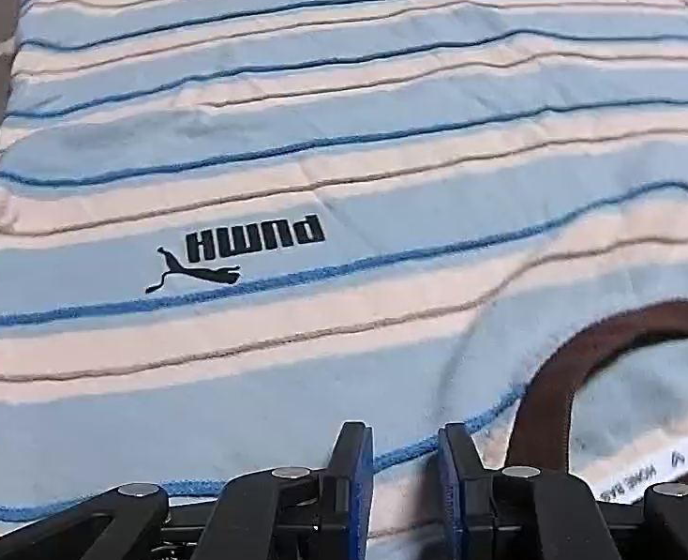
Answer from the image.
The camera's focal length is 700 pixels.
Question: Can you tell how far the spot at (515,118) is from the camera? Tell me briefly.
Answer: It's roughly 265 mm from the lens.

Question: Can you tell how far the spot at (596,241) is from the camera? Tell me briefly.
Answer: It's roughly 215 mm from the lens.

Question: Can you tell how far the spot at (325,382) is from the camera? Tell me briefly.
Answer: It's roughly 177 mm from the lens.

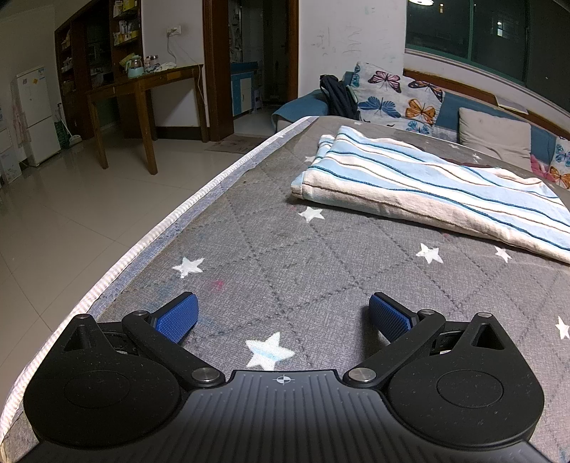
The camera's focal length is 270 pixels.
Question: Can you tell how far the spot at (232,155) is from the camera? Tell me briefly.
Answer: It's roughly 2059 mm from the lens.

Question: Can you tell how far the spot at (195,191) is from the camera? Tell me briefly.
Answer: It's roughly 1616 mm from the lens.

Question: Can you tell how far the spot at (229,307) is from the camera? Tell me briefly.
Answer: It's roughly 153 mm from the lens.

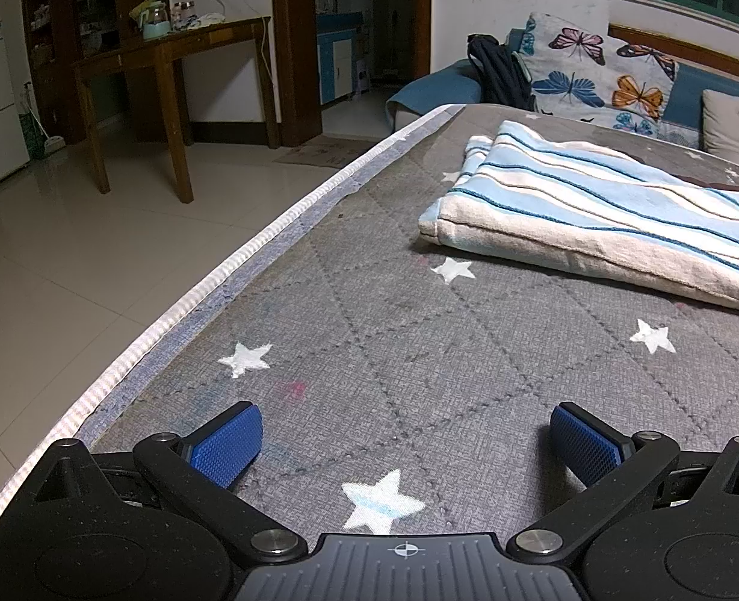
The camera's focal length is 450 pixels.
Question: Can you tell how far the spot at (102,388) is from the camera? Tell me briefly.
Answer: It's roughly 171 mm from the lens.

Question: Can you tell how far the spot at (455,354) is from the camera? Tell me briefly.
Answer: It's roughly 180 mm from the lens.

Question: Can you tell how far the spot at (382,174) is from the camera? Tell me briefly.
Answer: It's roughly 334 mm from the lens.

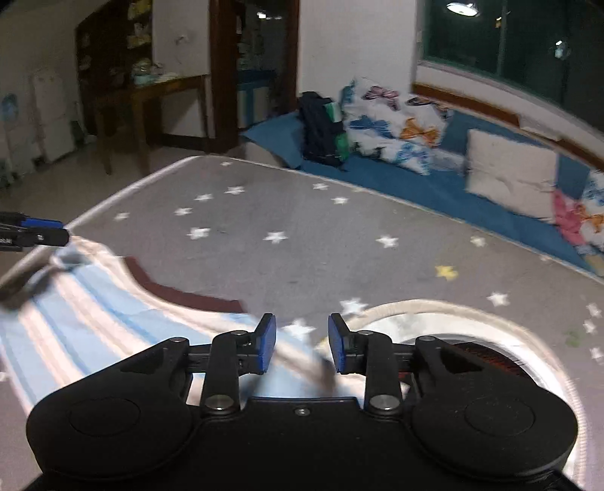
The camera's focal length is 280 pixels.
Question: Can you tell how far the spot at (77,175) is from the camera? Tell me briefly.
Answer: It's roughly 2256 mm from the lens.

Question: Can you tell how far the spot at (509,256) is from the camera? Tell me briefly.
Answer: It's roughly 293 mm from the lens.

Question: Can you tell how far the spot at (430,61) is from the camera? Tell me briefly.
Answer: It's roughly 1710 mm from the lens.

